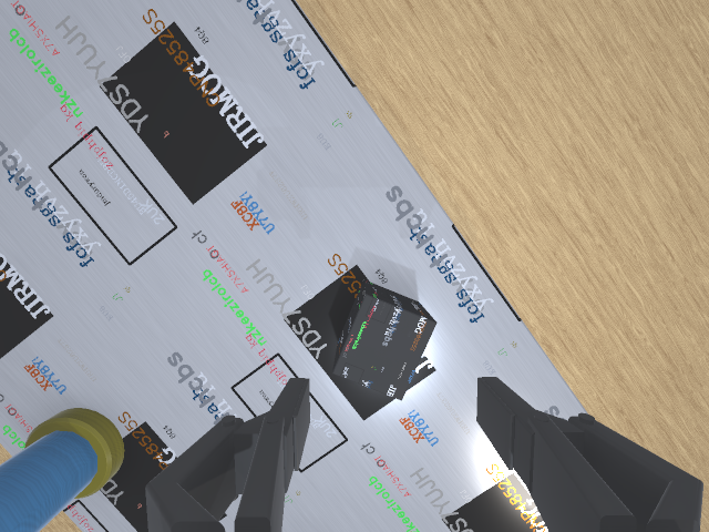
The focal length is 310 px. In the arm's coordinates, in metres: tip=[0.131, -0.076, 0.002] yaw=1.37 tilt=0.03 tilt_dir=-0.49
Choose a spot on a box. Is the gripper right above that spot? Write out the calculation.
Box: pixel (382, 340)
Spot straight below the gripper: (378, 330)
Error right in the picture ≈ 0.004 m
Error up in the picture ≈ -0.007 m
Picture right, in the arm's axes = (cos(yaw), sin(yaw)) = (cos(1.37), sin(1.37)) = (0.199, 0.980)
Picture up, in the arm's axes = (-sin(yaw), cos(yaw)) = (-0.980, 0.199)
Move = error right × picture right + error up × picture up = 0.004 × (0.199, 0.980) + (-0.007) × (-0.980, 0.199) = (0.008, 0.003) m
New position = tip + move = (0.131, -0.076) + (0.008, 0.003) = (0.139, -0.073) m
Length of the move = √(0.008² + 0.003²) = 0.009 m
Lined up (within 0.02 m)? 0.009 < 0.02, so yes
